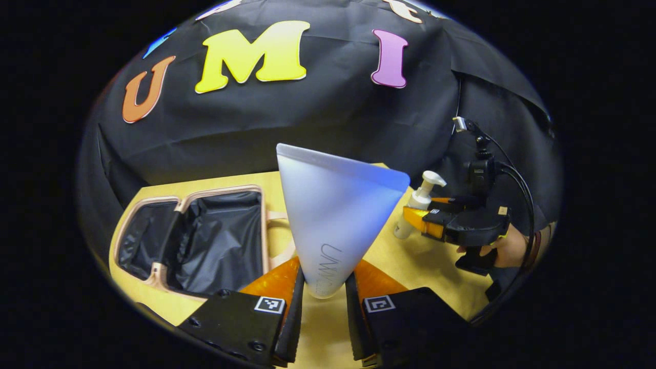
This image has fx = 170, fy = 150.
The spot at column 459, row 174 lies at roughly 57.8cm from the camera.
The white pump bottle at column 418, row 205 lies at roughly 26.2cm from the camera.
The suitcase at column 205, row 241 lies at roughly 27.8cm from the camera.
